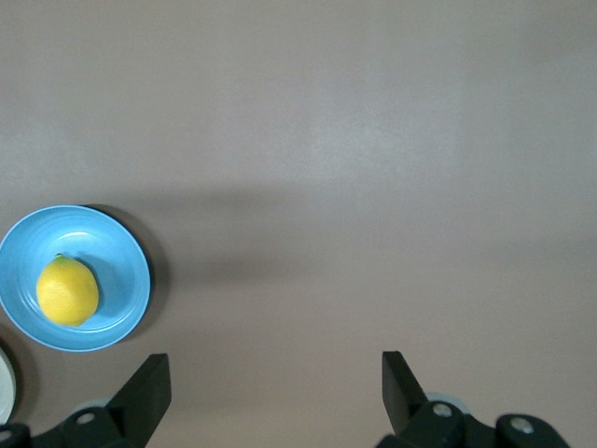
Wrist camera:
[INFO] depth of point (200, 132): 469 mm
[INFO] point (118, 105) → point (478, 68) length: 470 mm
[INFO] depth reading for point (478, 68): 469 mm
[INFO] distance camera to point (566, 169): 491 mm
[INFO] point (323, 283) to point (464, 276) dist: 200 mm
[INFO] point (118, 105) depth: 461 mm
[INFO] point (537, 182) distance to camera: 492 mm
[INFO] point (323, 283) z-depth: 503 mm
